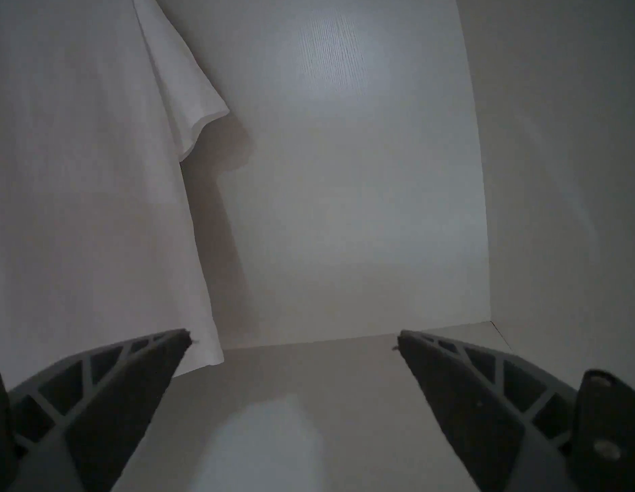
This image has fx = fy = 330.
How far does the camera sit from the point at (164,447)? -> Somewhere near 0.459m.
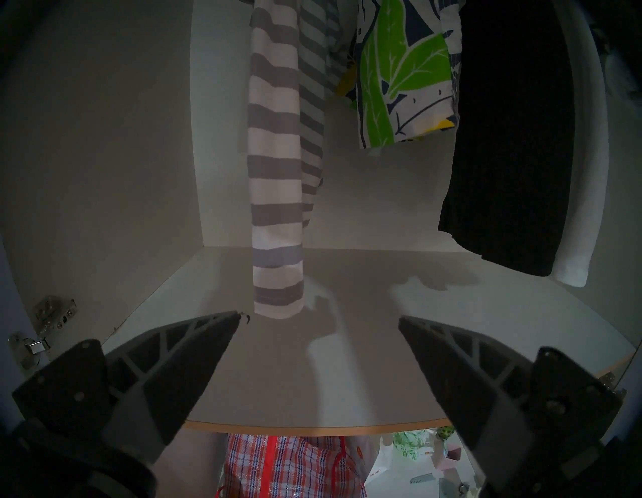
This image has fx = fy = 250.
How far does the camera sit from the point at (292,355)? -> Somewhere near 0.331m.
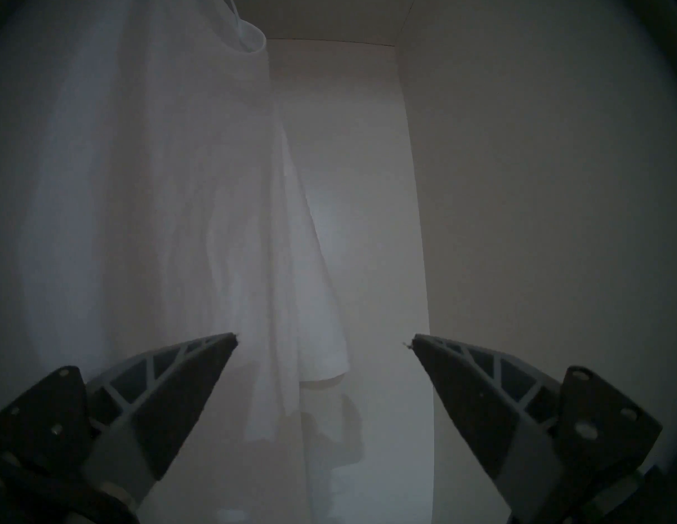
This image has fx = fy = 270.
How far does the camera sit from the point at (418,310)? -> Somewhere near 0.364m.
